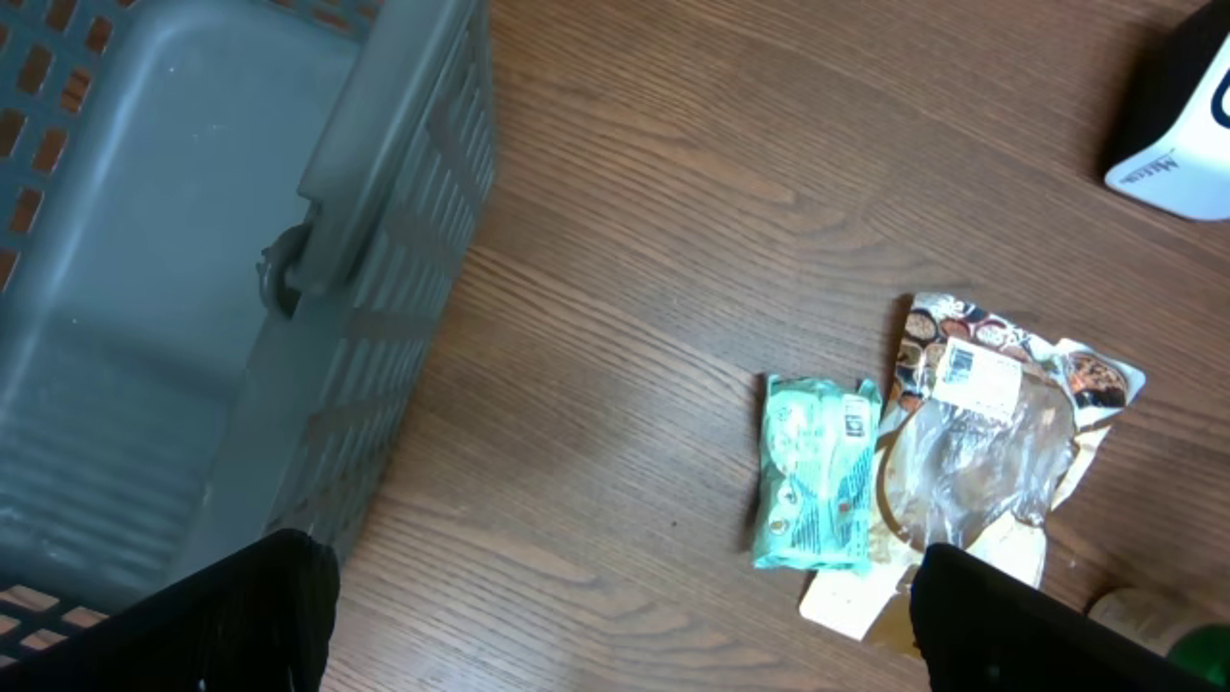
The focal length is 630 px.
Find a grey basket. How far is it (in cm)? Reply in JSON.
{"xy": [220, 122], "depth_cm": 38.0}
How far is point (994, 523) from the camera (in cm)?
39.0
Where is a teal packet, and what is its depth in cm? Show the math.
Pixel: (821, 416)
Edges: (809, 570), (824, 382)
Size in the image = sqrt((824 - 809)^2 + (570 - 382)^2) = 189 px
Actual size: about 11.5 cm
Distance = focal length * actual size / size in the image = 630 * 11.5 / 189 = 38.3 cm
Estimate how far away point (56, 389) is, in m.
0.363
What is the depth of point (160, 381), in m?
0.371
